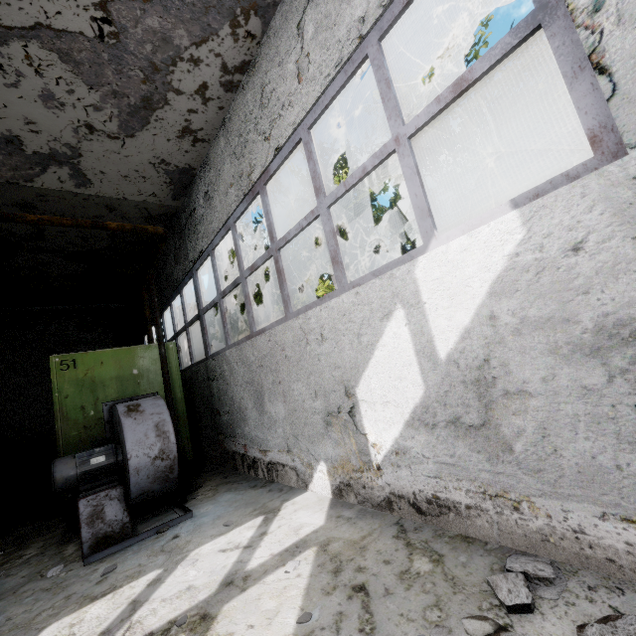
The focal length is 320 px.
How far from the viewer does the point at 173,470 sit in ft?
15.9

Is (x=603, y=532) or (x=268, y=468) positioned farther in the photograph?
(x=268, y=468)

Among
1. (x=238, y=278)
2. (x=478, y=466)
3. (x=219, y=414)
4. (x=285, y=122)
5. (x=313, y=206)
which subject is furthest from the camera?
(x=313, y=206)

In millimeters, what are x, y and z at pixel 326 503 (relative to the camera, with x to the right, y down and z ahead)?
(114, 2504, 4297)

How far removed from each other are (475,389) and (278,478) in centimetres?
413

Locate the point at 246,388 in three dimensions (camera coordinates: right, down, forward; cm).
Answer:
(-141, 139, 632)

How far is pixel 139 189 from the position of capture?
7.69 m

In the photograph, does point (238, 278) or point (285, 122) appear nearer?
point (285, 122)

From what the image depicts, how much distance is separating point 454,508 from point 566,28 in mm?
3853

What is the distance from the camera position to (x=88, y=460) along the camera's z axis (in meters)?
4.68

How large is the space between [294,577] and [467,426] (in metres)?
2.07

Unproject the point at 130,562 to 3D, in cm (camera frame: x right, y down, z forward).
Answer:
(-228, 298, 386)

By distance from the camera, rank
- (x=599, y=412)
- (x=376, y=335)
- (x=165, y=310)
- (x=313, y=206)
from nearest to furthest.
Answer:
(x=599, y=412)
(x=376, y=335)
(x=313, y=206)
(x=165, y=310)

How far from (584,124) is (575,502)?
2.59m

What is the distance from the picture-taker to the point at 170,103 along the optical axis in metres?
5.67

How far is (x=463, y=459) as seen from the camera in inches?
114

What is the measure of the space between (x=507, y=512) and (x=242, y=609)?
91.3 inches

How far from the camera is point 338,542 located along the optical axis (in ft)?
10.8

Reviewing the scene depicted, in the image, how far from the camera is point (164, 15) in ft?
14.3

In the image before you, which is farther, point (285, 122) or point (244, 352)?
point (244, 352)

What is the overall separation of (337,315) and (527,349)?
7.04 ft

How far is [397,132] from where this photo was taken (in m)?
3.22

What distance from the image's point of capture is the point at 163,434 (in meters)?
4.82
